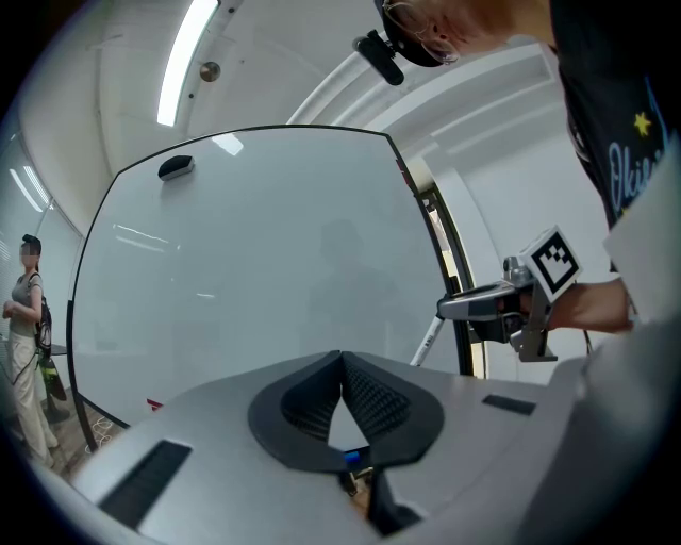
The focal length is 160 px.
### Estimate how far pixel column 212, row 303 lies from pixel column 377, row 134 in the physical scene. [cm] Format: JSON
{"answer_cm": 72.5}

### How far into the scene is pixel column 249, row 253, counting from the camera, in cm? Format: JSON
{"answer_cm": 28.9}

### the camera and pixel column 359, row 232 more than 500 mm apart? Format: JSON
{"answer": false}

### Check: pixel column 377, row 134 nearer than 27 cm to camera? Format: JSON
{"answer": false}

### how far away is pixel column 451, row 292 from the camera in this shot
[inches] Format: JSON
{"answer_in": 13.3}

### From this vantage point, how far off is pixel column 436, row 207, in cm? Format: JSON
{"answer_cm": 85.6}

